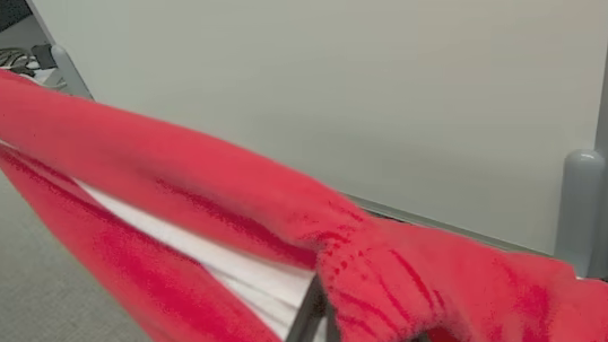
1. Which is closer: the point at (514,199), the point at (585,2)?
The nearer one is the point at (585,2).
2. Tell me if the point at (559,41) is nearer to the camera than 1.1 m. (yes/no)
Yes.
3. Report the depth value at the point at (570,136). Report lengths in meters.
The depth is 0.543 m.
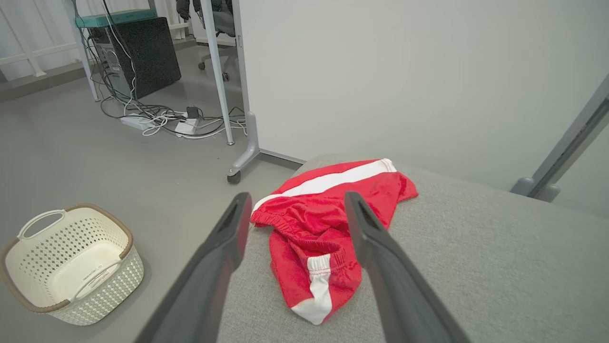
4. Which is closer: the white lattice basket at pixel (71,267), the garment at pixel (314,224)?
The nearer one is the garment.
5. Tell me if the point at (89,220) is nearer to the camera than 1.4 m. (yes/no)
Yes.
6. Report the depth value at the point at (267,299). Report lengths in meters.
The depth is 0.271 m.
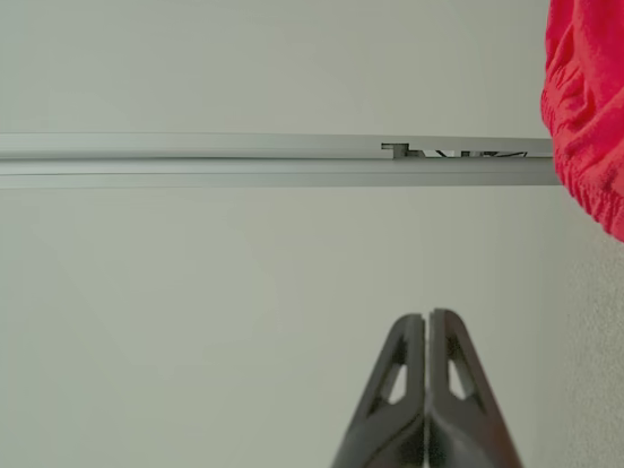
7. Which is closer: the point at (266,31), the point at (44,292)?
The nearer one is the point at (266,31).
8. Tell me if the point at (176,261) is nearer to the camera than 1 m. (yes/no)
Yes.
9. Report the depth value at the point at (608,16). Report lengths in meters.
The depth is 0.163 m.
